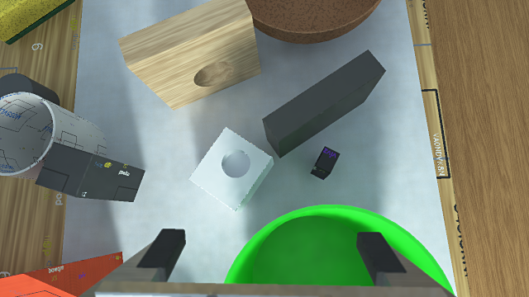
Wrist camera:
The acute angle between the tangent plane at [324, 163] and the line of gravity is 89°.
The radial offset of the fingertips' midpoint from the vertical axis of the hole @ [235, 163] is 3 inches.
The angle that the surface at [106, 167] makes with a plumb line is 0°.
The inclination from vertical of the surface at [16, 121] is 1°.
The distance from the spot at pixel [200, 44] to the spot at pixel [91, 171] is 5 inches.
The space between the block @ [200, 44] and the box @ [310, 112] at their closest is 3 inches.
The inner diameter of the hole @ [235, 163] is 1 inch.
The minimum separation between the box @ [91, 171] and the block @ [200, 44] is 3 inches.
